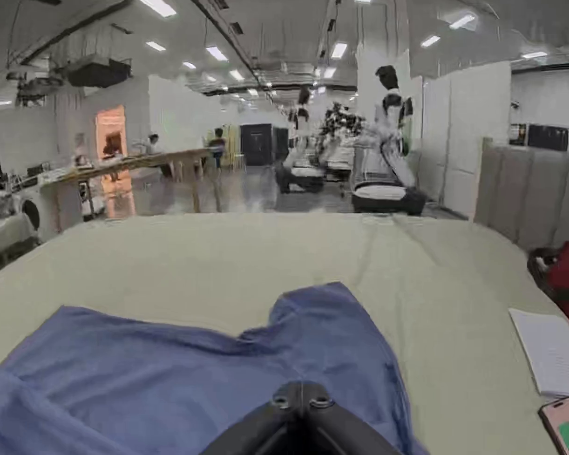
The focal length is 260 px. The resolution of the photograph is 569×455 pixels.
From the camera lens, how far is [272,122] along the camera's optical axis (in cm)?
762.6

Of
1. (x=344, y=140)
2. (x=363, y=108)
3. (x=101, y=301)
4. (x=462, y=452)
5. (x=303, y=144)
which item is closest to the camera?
(x=462, y=452)

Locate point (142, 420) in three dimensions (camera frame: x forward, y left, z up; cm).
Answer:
(21.7, 16.9, -20.9)

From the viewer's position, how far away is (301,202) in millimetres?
3407

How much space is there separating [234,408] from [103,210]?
4580mm

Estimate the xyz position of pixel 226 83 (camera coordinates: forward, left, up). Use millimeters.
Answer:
(7299, 1780, 4432)

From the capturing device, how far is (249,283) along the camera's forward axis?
526 millimetres

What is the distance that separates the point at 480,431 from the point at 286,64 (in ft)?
29.113

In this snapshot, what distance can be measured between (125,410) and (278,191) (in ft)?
13.133

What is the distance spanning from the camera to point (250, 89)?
734.6 cm

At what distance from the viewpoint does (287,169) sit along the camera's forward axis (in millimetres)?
3826

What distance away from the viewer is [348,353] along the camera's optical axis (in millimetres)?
308

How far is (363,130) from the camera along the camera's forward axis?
2.272m

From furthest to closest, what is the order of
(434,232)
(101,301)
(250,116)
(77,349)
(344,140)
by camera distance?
(250,116) → (344,140) → (434,232) → (101,301) → (77,349)

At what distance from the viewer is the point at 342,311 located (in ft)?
1.266

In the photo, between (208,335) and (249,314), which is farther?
(249,314)

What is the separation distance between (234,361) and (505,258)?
2.474 ft

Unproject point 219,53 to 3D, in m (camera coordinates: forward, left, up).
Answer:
(6.544, 1.908, 5.050)

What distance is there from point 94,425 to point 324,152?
16.701ft

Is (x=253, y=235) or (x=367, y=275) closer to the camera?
(x=367, y=275)

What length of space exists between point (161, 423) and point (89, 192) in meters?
3.193

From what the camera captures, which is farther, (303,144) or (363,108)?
(363,108)

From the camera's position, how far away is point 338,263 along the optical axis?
60.3 cm
